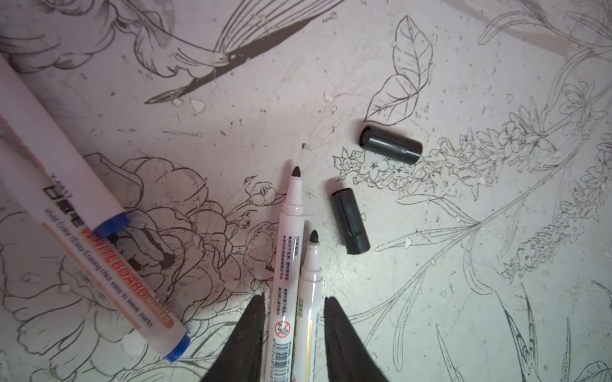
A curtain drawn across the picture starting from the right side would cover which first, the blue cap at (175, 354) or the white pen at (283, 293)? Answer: the white pen
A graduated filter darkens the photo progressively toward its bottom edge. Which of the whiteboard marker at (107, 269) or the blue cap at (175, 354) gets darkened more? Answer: the blue cap
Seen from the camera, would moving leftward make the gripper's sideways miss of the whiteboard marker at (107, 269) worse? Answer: no
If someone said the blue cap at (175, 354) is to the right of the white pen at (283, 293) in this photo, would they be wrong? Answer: yes
